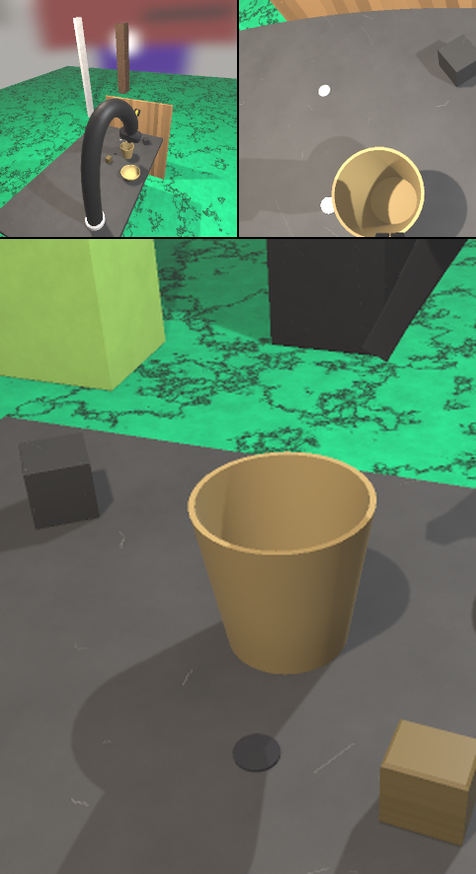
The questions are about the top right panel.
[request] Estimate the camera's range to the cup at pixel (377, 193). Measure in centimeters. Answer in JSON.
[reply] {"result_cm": 33.9}
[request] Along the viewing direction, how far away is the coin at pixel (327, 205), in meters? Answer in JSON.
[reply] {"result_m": 0.356}
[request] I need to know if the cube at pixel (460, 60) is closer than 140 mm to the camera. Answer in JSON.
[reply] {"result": false}
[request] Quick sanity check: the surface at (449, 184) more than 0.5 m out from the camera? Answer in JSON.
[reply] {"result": false}
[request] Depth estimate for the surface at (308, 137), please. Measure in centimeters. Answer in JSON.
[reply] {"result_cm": 40.2}
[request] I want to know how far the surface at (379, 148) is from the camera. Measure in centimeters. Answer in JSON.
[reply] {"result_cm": 27.3}
